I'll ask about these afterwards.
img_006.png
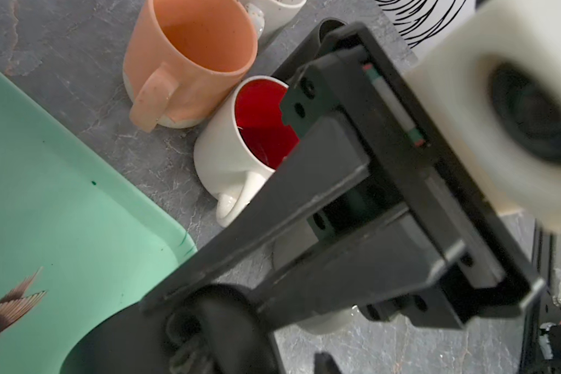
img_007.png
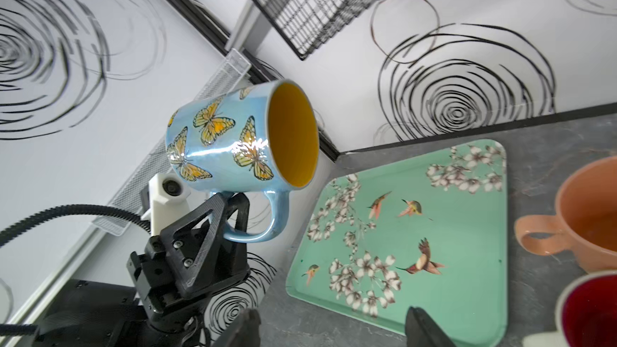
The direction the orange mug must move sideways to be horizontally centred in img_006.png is right.
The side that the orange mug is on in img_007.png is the right.
